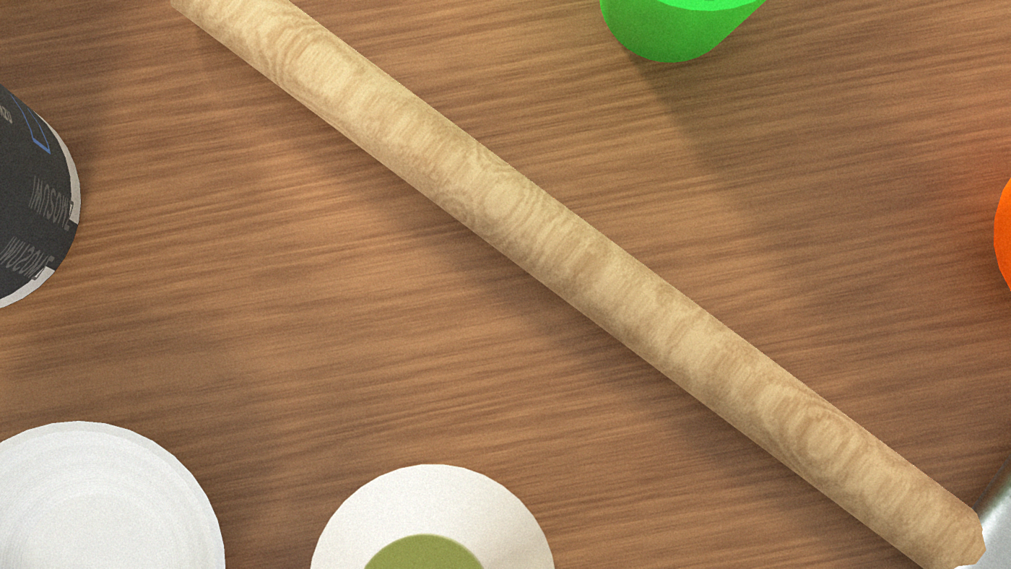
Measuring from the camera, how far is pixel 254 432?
0.57 meters

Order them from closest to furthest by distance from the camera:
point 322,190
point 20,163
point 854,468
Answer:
point 20,163 < point 854,468 < point 322,190

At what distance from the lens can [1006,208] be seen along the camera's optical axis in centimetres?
54.5

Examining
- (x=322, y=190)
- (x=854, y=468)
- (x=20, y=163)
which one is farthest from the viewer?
(x=322, y=190)

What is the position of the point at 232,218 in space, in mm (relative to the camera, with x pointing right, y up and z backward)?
(-92, 22, -579)

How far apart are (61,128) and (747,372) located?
24.3 centimetres

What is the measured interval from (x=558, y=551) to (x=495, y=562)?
0.547ft

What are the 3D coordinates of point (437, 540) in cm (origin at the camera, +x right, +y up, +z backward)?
(-1.5, -5.6, -37.4)

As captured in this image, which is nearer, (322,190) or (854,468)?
(854,468)

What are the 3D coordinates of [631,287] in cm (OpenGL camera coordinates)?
(4.0, -0.1, -55.2)

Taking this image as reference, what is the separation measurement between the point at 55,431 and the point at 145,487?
37 mm

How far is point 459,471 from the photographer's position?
1.419ft

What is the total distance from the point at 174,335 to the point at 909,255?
24.8cm

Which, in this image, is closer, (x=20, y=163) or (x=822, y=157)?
(x=20, y=163)

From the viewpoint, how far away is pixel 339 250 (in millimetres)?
578

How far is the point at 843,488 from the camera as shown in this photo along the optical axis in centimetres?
54.8

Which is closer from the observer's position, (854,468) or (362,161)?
(854,468)

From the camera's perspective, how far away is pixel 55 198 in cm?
54.3

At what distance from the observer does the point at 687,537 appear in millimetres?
568

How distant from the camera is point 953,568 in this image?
0.54m

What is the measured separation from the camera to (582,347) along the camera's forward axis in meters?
0.57

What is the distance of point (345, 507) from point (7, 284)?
0.568ft

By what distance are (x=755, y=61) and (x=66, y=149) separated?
0.767 ft
